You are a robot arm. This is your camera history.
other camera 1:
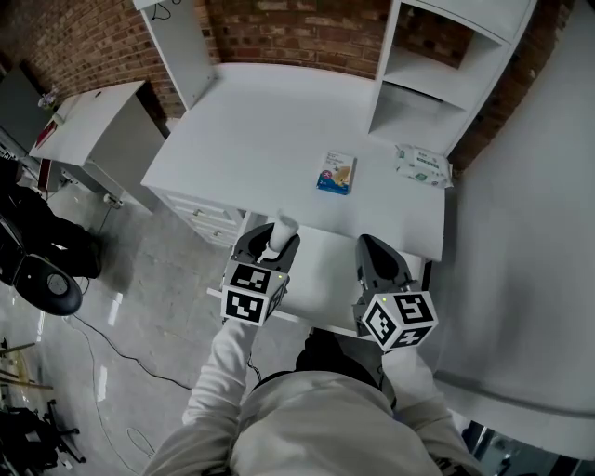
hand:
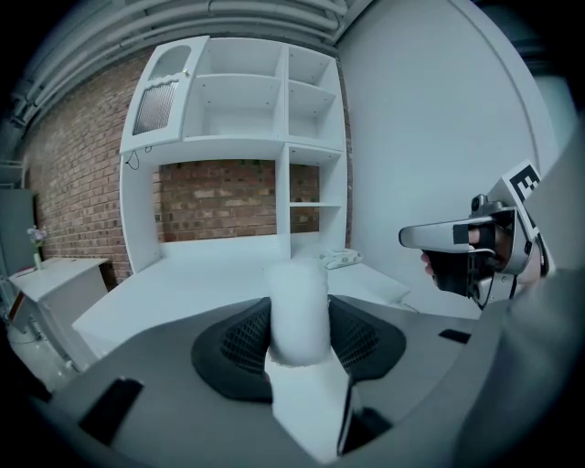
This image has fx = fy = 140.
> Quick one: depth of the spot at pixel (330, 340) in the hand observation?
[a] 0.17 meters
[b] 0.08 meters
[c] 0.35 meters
[b] 0.08 meters
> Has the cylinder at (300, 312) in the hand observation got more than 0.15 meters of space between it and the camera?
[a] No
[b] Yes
[a] No
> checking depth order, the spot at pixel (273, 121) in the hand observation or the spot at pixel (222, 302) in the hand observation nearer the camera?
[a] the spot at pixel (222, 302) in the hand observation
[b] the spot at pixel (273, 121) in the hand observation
[a] the spot at pixel (222, 302) in the hand observation
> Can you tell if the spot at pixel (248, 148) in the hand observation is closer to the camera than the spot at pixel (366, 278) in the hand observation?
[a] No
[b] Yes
[a] No
